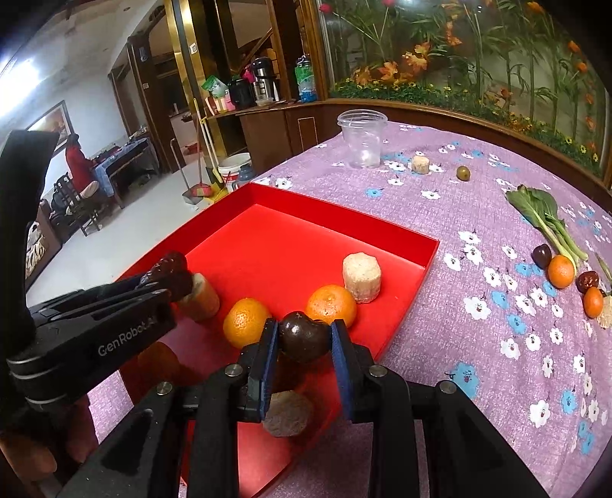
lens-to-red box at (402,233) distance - 18.3 cm
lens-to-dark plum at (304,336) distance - 11.1 cm
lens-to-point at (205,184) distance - 209.6 cm
